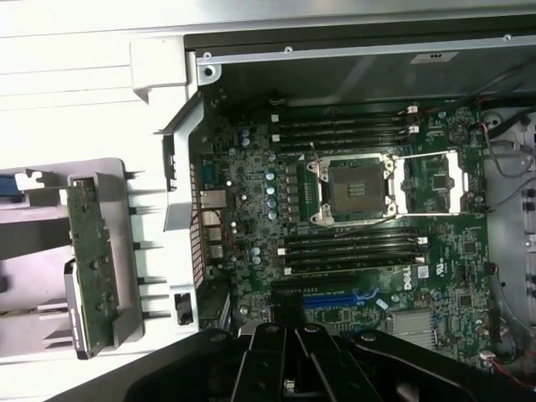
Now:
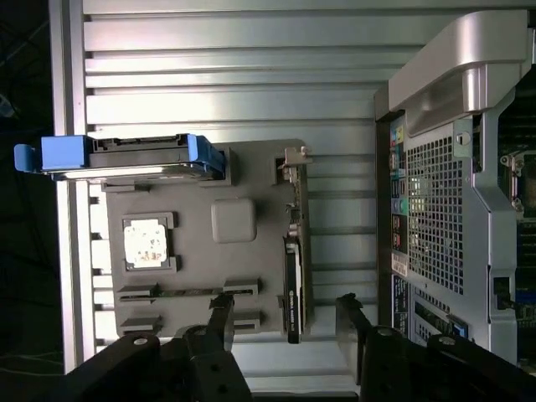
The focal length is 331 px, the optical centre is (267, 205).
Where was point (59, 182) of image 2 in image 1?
out of view
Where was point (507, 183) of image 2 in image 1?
[314, 190]
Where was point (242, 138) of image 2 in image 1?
[61, 159]
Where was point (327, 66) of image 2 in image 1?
hidden
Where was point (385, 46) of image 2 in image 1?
hidden
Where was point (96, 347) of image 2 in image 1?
out of view
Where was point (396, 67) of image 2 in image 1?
hidden
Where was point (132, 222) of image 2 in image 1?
out of view
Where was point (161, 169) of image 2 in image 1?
out of view
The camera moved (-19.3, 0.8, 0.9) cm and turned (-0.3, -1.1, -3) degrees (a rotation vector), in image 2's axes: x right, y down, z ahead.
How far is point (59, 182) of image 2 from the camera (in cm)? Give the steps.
Match in image 1: out of view, so can't triangulate
Estimated depth ≈ 36.5 cm
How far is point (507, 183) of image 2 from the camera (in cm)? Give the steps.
Match in image 1: (314, 190)
Lens distortion: small
With the camera's turn undone = (314, 190) rotated by (0.3, 1.1, 3) degrees = (321, 191)
Parallax in x = 321 - 507 = -186 px
Pixels from centre = 321 - 267 = 54 px
Depth = (focal length · move right - pixels from centre · move ahead) / parallax = (331 · (-19.3) - 54 · 0.9) / (-186) = (-6388.3 - 48.6) / (-186) = -6436.9 / (-186) = 34.6 cm
